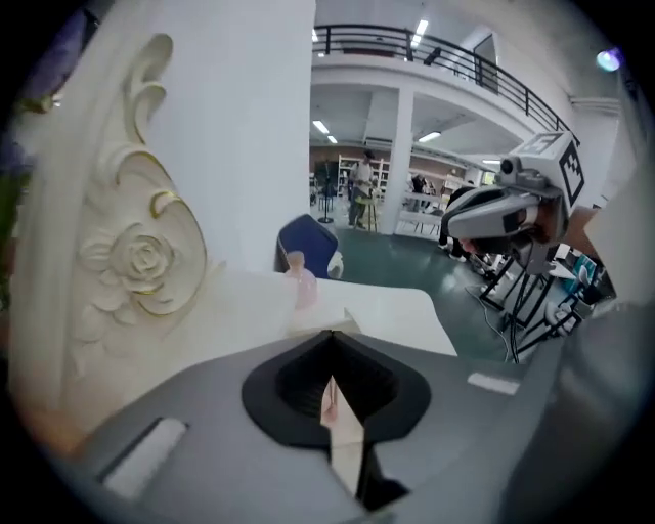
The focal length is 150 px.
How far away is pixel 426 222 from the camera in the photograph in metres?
2.596

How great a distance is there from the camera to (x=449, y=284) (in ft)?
4.907

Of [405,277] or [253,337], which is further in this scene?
[405,277]

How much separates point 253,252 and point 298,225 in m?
0.264

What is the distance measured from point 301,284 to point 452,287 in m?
1.868

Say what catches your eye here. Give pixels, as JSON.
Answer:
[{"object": "pink bottle", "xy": [298, 278]}]

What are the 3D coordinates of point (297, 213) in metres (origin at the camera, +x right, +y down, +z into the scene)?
(-0.133, -0.195, 0.623)

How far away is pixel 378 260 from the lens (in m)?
1.884

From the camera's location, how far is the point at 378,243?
230.2 centimetres

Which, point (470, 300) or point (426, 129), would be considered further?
point (426, 129)

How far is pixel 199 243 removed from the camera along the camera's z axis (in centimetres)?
16.3

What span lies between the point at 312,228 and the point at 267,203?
0.965 ft

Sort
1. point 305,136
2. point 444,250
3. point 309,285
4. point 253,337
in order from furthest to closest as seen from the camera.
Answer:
1. point 444,250
2. point 305,136
3. point 309,285
4. point 253,337

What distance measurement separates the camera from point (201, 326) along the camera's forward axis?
0.148 meters

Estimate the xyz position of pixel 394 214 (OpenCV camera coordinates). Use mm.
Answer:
(1025, -718, 2270)

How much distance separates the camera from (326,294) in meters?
0.336

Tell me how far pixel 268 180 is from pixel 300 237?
0.257 metres

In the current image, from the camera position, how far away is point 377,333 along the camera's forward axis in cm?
25.3
